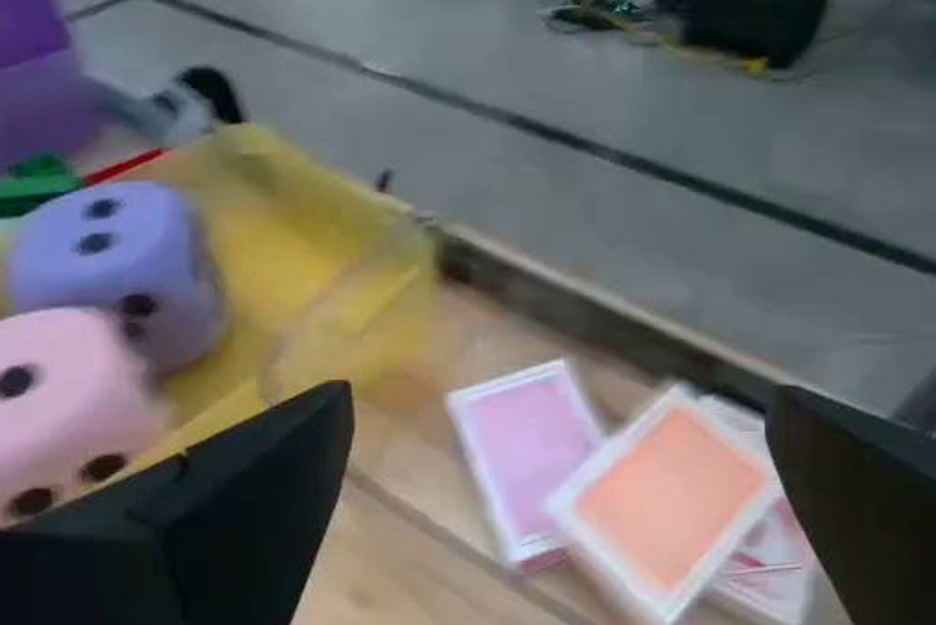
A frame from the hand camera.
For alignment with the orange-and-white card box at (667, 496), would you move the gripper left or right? right
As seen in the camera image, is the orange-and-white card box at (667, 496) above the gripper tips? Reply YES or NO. NO
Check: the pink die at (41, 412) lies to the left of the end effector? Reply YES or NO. YES
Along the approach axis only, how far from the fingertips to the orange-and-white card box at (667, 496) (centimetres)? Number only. 11.6
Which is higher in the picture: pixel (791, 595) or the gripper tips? the gripper tips
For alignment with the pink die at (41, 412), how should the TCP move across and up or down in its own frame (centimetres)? left: 18.8 and down: 6.2
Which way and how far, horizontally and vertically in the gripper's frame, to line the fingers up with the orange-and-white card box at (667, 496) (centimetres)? right: 5.8 and down: 11.2
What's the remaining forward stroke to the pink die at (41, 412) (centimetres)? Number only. 10.1
